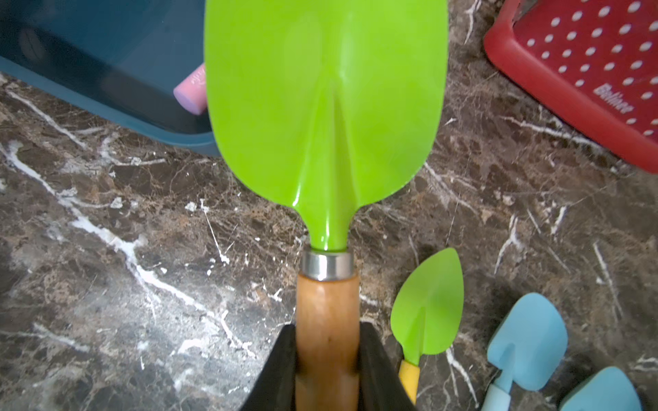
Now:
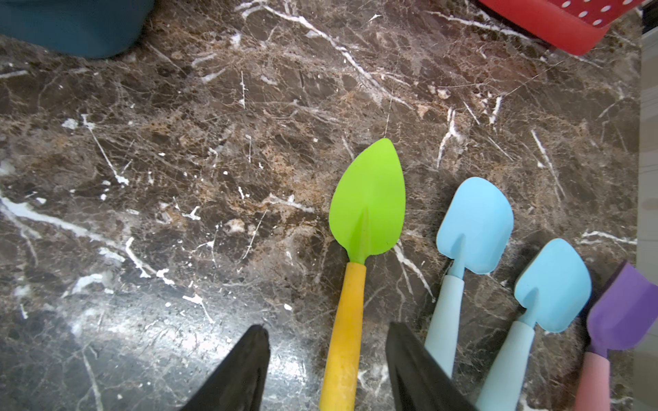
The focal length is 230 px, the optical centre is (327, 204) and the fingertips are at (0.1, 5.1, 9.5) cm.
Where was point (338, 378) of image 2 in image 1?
out of view
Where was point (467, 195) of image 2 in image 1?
[523, 311]
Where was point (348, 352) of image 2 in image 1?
out of view
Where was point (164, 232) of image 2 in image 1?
[252, 308]
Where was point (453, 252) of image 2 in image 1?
[502, 362]
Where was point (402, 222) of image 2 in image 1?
[457, 328]
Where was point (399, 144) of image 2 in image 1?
[460, 247]
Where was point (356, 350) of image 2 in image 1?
out of view
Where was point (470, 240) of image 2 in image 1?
[519, 352]
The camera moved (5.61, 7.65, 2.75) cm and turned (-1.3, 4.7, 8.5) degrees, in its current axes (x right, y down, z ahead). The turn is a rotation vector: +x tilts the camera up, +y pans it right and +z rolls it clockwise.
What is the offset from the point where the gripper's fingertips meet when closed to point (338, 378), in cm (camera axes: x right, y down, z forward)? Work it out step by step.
Same point in image 1: out of view, so can't triangulate
Depth: about 16.4 cm
Right of the camera: about 0.8 cm
Down from the camera: about 11.6 cm
Offset = (right, down, depth) - fingertips = (0.8, 11.6, 16.4) - (0.1, 5.1, 9.5) = (0.7, 6.5, 6.9) cm
Between the fingers? no
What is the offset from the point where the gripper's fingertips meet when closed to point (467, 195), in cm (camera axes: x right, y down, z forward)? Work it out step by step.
Same point in image 1: (523, 311)
Lens distortion: small, but non-square pixels can throw off triangulation
Depth: about 22.8 cm
Right of the camera = (x - centre x) * depth / focal length = (467 - 327) * 22.8 / 230 = 13.9 cm
Down from the camera = (y - centre y) * depth / focal length = (195 - 204) * 22.8 / 230 = -0.9 cm
Offset = (right, down, depth) - fingertips = (13.9, -0.9, 22.8) - (0.1, 5.1, 9.5) = (13.8, -6.0, 13.3) cm
Between the fingers? no
